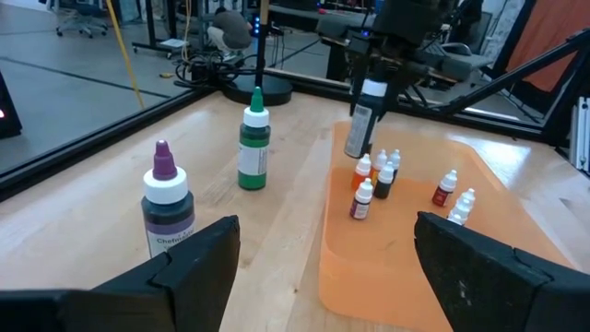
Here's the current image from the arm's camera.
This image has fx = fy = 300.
Query: Sorting the image centre and the purple bottle at (168,207) by x descending, which comes first, the centre or the object?
Result: the centre
Query: If the camera's view of one object were obstructed by the other after lining them up, which would be doing the obstructing, the small bottles at (383,186) or the purple bottle at (168,207)?
Result: the purple bottle
Query: If the robot pushed the small bottles at (383,186) sideways toward the green bottle at (253,143), would it push to the right or left, as seen by the camera?
Result: left
Query: So that the arms' paths don't cross, which object should the left-hand arm in the image handle, the dark bottle at (361,124) or the purple bottle at (168,207)?
Result: the purple bottle
Query: If the dark bottle at (361,124) and the purple bottle at (168,207) swapped places, would the dark bottle at (361,124) end up closer to the camera than it is now?
Result: yes
Query: To swap the places of the green bottle at (253,143) and the dark bottle at (361,124), which way in the image must the green bottle at (253,143) move, left or right?
Result: right
